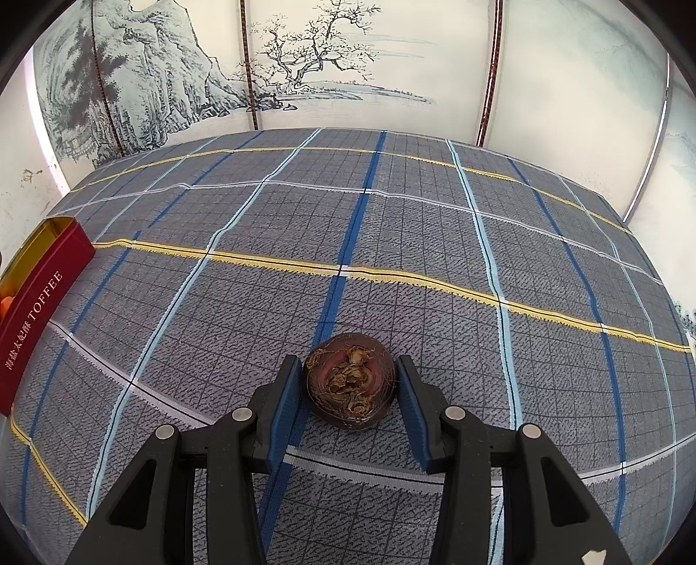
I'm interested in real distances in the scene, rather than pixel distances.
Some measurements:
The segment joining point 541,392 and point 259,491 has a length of 151 millimetres.
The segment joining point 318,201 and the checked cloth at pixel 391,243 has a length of 80 millimetres.
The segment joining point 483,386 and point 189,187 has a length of 345 millimetres.
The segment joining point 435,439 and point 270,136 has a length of 448 millimetres.
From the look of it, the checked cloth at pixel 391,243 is 186 millimetres from the camera.
